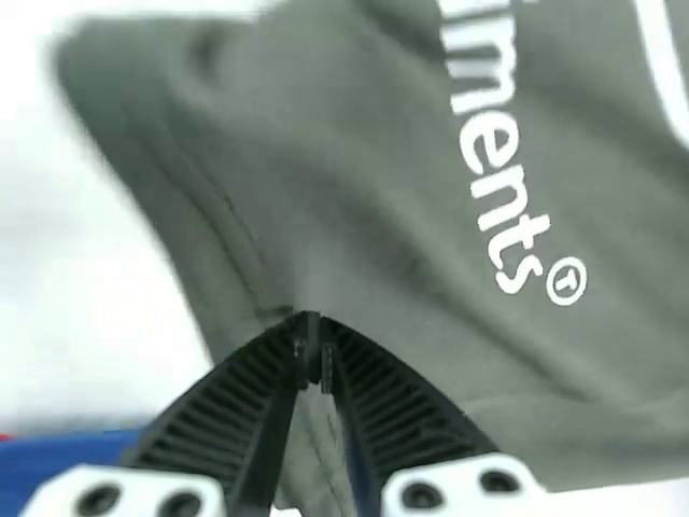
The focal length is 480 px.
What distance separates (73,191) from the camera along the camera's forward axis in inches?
4.95

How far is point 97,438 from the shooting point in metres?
0.165

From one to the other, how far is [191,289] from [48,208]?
0.042m

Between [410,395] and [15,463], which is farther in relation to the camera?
[15,463]

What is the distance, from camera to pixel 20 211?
126 mm

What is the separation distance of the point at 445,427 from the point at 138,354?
0.350 feet

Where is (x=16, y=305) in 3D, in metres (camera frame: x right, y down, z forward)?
(-0.095, 0.014, 0.142)

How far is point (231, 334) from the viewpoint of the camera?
0.149 meters

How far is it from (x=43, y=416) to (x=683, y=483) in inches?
9.59

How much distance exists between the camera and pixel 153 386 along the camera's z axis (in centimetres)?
16.1

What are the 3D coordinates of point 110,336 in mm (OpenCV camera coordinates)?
(-72, 24, 150)

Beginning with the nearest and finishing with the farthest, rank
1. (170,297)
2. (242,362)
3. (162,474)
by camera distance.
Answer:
(162,474) < (242,362) < (170,297)

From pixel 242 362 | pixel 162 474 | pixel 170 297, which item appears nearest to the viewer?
pixel 162 474

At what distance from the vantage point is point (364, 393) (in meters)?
0.096

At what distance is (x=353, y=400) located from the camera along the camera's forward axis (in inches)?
3.73

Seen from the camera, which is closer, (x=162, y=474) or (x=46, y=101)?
(x=162, y=474)

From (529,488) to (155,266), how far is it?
0.109 meters

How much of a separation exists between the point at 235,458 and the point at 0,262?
9.8cm

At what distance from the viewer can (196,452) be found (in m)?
0.082

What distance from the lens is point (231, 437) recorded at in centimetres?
8.5

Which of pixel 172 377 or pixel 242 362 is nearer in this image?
pixel 242 362

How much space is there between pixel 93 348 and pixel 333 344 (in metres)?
0.085

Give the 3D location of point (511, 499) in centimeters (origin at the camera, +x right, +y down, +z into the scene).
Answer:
(2.4, 3.5, 7.1)
